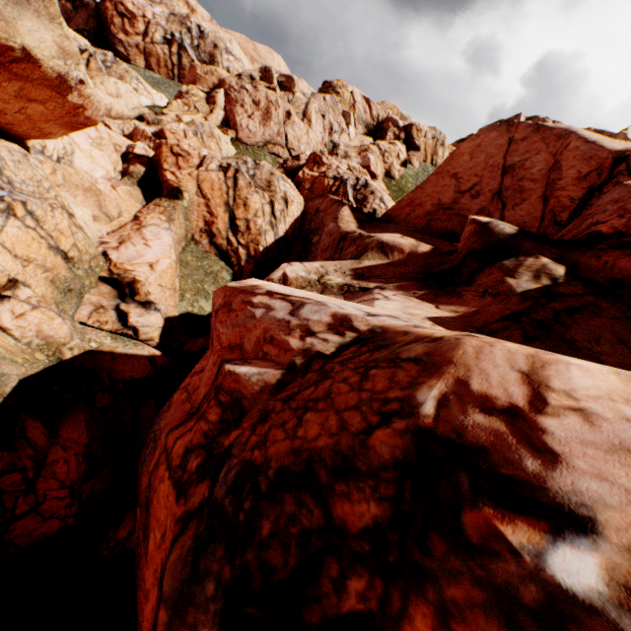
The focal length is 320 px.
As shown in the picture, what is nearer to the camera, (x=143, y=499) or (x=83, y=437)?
(x=143, y=499)

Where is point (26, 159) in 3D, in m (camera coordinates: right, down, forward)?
(-12.20, -6.59, 13.30)

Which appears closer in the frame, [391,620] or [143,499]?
[391,620]

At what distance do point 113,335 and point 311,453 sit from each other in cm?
1339

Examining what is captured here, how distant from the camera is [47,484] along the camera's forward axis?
9836 millimetres

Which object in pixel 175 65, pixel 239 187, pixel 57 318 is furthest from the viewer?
pixel 175 65

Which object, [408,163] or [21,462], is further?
[408,163]

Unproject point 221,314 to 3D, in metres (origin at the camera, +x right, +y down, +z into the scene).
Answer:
(-2.90, -0.05, 9.70)

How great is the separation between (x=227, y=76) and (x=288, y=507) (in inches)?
1792

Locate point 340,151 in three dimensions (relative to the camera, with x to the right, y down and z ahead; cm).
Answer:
(355, -2319, 4456)

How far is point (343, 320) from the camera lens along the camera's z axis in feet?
25.1

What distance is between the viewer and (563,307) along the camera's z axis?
9.87 m

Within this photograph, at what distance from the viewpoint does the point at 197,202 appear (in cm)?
2320

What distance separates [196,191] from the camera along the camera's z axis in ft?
76.1

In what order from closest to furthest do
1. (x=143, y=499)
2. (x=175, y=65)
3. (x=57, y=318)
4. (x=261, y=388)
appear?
(x=261, y=388)
(x=143, y=499)
(x=57, y=318)
(x=175, y=65)

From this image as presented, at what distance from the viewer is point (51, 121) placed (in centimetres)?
1426

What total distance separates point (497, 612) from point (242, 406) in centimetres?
495

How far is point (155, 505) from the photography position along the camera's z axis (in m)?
7.23

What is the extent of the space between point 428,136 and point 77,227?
5723 cm

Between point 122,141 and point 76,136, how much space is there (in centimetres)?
620

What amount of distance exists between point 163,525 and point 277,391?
360 cm

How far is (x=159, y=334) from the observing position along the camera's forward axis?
16.2 metres

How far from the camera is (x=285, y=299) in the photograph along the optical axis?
8.69 metres
